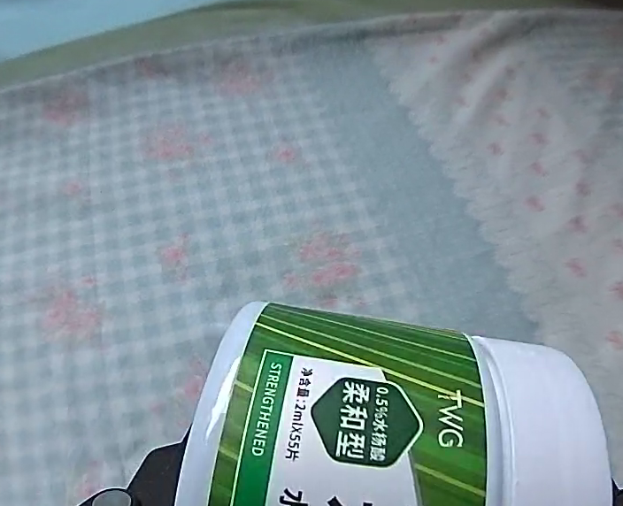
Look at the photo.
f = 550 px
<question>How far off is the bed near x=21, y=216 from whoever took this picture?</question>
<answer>It's roughly 37.0 cm from the lens.</answer>
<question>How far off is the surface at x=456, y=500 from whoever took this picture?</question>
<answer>It's roughly 6.5 cm from the lens.</answer>
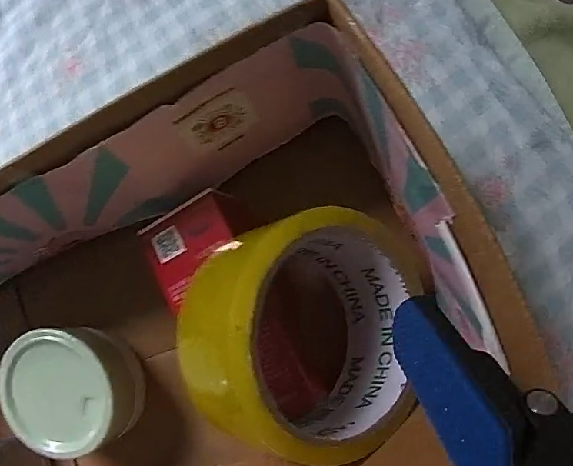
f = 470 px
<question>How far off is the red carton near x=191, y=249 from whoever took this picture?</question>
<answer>It's roughly 20.0 cm from the lens.</answer>
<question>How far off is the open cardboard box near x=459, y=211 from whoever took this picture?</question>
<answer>It's roughly 13.4 cm from the lens.</answer>
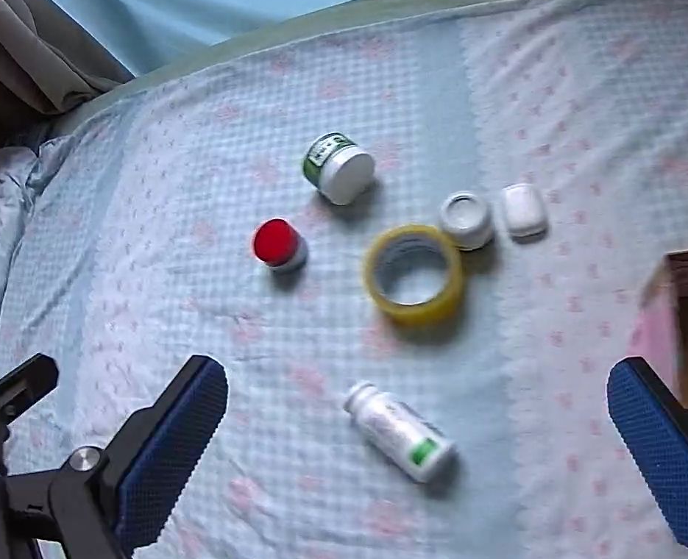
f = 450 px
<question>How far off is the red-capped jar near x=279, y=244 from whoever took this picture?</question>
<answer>It's roughly 50.3 cm from the lens.</answer>
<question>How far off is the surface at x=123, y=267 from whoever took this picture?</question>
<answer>It's roughly 63.8 cm from the lens.</answer>
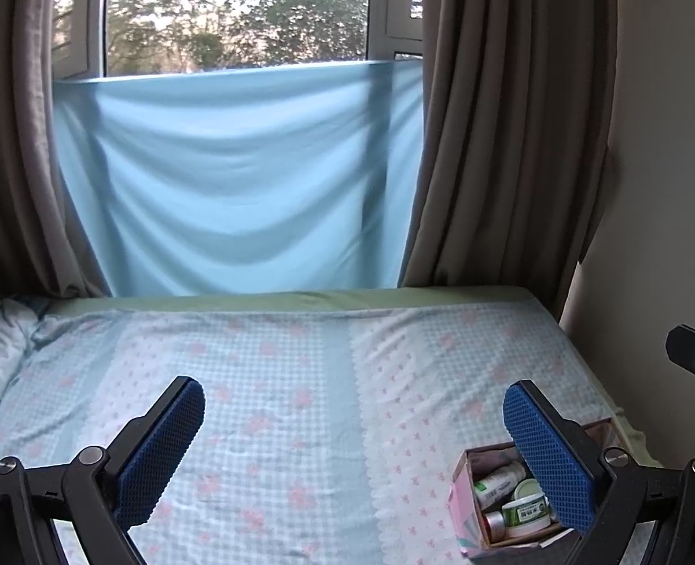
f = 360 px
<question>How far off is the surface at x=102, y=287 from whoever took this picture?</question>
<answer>It's roughly 111.2 cm from the lens.</answer>
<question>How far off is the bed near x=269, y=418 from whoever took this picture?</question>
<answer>It's roughly 65.3 cm from the lens.</answer>
